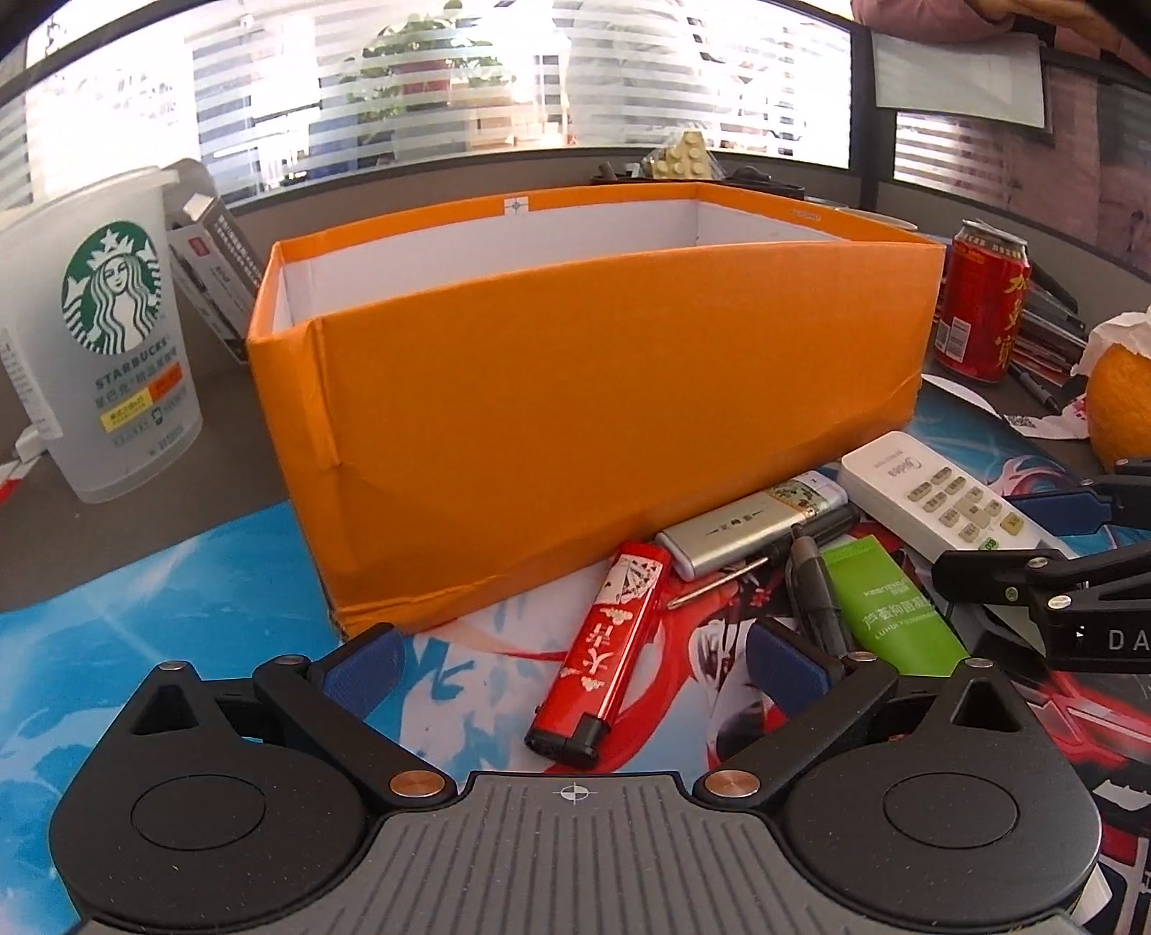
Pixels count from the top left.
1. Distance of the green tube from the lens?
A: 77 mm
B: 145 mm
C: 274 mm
B
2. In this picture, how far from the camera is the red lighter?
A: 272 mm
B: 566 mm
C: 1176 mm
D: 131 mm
D
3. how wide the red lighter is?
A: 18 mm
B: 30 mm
A
